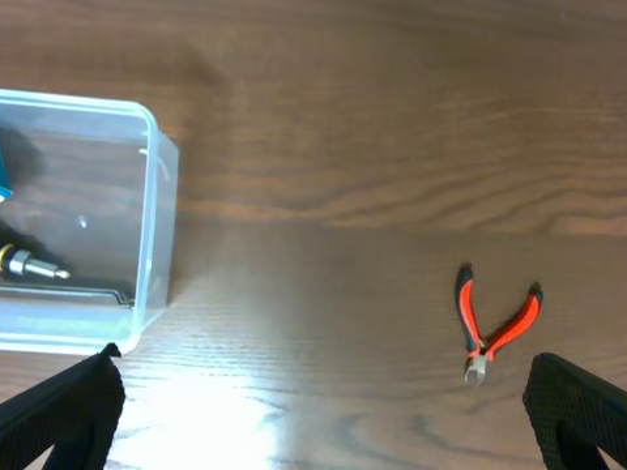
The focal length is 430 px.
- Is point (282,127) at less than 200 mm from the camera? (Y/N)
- N
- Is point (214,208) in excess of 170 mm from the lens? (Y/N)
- Y
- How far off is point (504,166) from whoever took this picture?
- The camera is 411 mm from point (504,166).
